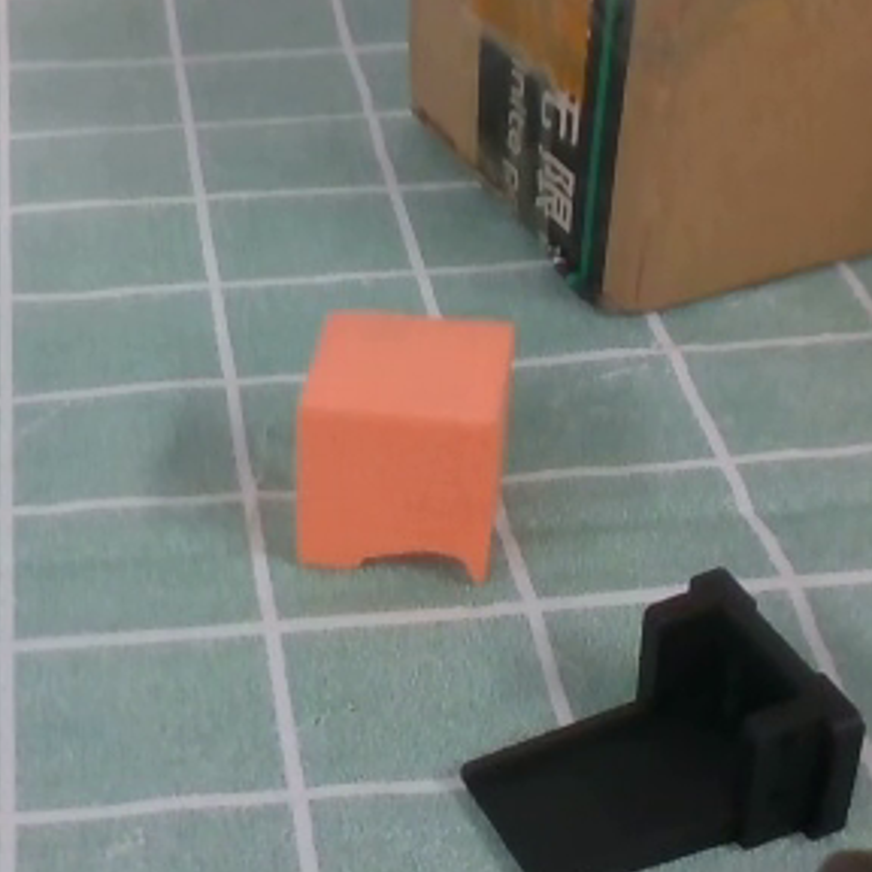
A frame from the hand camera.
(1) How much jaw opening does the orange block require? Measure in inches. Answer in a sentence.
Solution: Side to side, the width of the orange block is about 1.4 in.
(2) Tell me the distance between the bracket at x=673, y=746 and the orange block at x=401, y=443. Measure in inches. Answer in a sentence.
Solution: Measured in 3D, the distance from the bracket to the orange block is 2.8 in.
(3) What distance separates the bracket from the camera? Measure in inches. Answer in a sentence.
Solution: From the lens, the bracket is about 12.0 in away.
